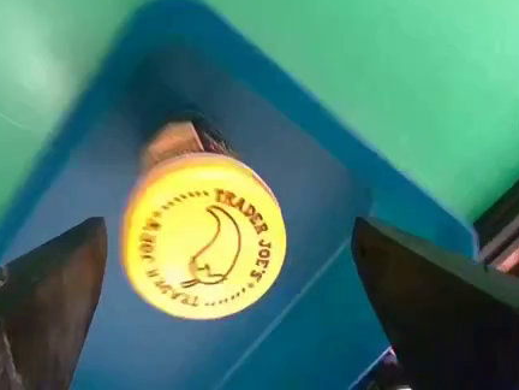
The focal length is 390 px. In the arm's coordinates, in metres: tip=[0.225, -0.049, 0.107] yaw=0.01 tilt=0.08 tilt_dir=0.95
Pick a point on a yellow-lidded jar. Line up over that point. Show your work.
Yellow-lidded jar: pixel (204, 236)
Where the gripper would land: (237, 228)
Offset right in the image ≈ -0.009 m
Offset up in the image ≈ -0.002 m
Image right, in the arm's axes = (cos(yaw), sin(yaw)) = (cos(0.01), sin(0.01)) = (1.000, 0.010)
Image up, in the arm's axes = (-sin(yaw), cos(yaw)) = (-0.010, 1.000)
Move = offset right × image right + offset up × image up = -0.009 × (1.000, 0.010) + (-0.002) × (-0.010, 1.000) = (-0.009, -0.002) m
New position = tip + move = (0.225, -0.049) + (-0.009, -0.002) = (0.216, -0.051) m
Distance to move = √((-0.009)² + (-0.002)²) = 0.009 m
Lined up before the move (within 0.02 m)? 0.009 < 0.02, so yes
